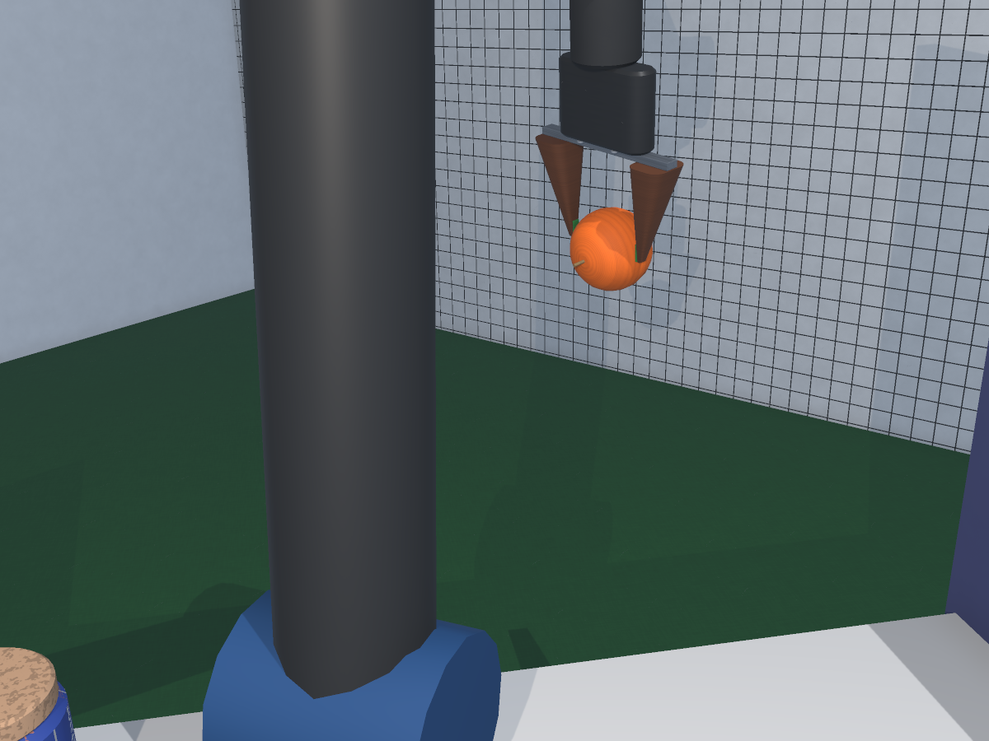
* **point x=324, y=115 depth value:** 38 centimetres.
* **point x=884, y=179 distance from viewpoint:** 254 centimetres.
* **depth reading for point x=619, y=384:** 310 centimetres.
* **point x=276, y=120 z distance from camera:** 39 centimetres.
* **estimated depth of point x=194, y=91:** 375 centimetres.
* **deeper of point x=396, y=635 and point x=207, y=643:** Point x=207, y=643.
